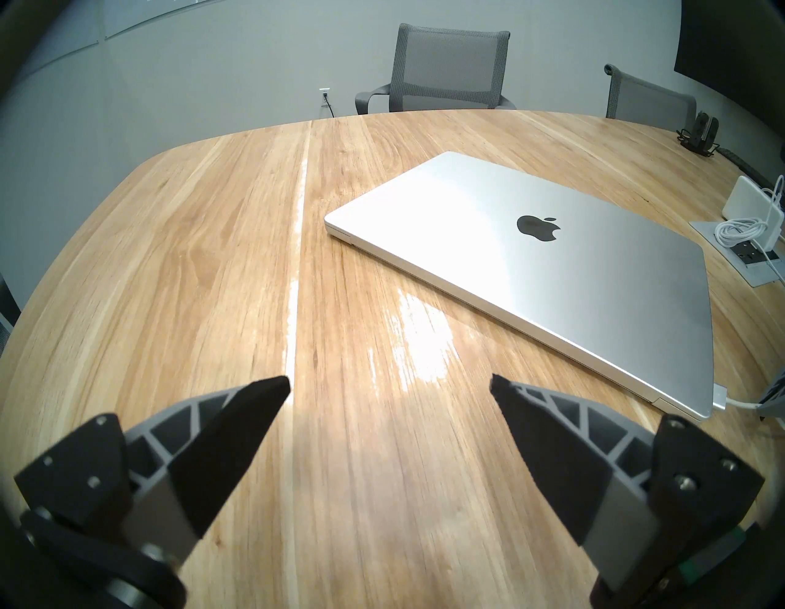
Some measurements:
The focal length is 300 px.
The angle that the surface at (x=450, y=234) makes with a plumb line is 90°.
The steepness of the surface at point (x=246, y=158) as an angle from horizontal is 0°.
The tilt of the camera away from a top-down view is 43°.
